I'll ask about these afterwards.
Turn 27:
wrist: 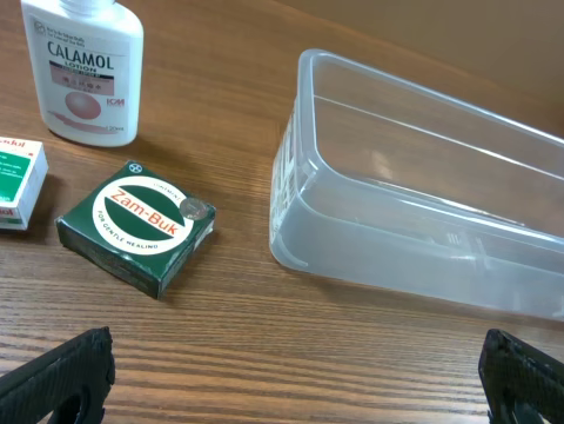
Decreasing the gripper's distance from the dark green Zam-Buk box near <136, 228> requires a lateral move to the left.
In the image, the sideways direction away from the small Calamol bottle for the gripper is right.
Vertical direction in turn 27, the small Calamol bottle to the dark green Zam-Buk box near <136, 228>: down.
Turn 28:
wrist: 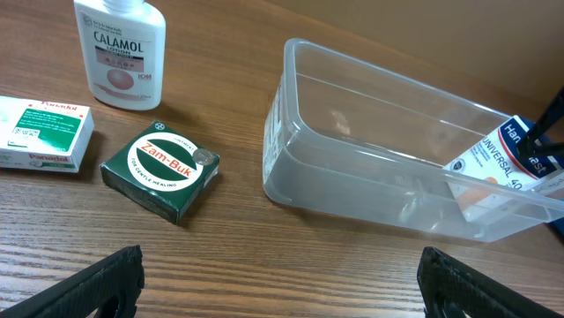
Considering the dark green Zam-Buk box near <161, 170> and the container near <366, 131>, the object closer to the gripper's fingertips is the dark green Zam-Buk box.
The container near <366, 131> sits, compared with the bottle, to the right in the photo.
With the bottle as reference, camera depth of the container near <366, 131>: farther.
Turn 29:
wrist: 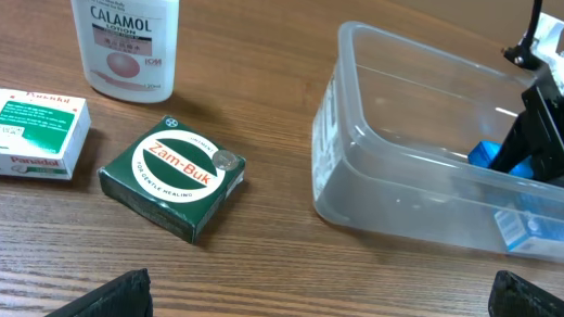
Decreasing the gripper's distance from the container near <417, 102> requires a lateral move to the right.
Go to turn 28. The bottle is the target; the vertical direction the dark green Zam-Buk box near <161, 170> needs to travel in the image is up.
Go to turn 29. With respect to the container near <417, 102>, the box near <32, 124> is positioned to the left in the frame.
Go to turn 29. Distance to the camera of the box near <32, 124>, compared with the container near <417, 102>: closer.
